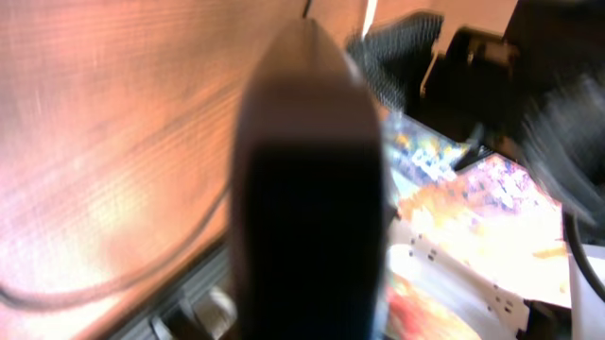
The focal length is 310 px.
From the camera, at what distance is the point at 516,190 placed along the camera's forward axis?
2.791 ft

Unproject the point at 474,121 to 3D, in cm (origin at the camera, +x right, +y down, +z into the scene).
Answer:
(10.2, -3.0, 18.3)

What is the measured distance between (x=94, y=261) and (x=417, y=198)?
0.982 m

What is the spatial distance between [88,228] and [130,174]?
0.053 metres

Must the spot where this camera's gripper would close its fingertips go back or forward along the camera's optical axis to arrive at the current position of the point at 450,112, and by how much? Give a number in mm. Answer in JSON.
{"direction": "forward", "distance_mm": 98}

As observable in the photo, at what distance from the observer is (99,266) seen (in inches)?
10.62

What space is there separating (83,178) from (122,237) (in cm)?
7.5

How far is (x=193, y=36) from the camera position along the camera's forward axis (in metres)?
0.255

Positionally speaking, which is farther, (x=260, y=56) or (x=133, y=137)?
(x=260, y=56)

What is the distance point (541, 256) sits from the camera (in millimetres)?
894

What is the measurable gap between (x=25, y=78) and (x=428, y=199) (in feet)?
3.445

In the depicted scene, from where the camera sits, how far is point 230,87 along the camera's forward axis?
312 millimetres

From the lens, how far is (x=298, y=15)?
354 mm

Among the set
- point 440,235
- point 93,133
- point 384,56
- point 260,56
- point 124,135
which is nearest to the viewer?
point 384,56

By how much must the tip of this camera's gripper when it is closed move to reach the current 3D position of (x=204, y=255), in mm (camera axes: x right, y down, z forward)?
(-125, 75, 296)

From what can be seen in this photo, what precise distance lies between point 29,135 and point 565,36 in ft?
1.008

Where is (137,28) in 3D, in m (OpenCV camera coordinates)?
(-0.118, -0.101, 0.216)

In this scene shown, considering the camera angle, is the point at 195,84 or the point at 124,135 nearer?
the point at 124,135

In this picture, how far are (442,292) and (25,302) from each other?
1.360 ft

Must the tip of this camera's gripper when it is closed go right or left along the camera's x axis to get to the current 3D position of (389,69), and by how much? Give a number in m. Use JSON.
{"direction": "right", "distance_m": 0.051}

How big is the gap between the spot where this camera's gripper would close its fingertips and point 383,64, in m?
0.130

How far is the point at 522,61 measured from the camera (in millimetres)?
169

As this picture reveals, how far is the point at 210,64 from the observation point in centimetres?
28.0

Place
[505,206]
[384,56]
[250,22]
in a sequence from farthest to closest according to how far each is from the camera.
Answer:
[505,206], [250,22], [384,56]

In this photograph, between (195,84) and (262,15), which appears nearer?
(195,84)

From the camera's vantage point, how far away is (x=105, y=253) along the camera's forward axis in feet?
0.882

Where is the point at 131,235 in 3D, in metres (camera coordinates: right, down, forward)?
(-0.160, 0.061, 0.285)
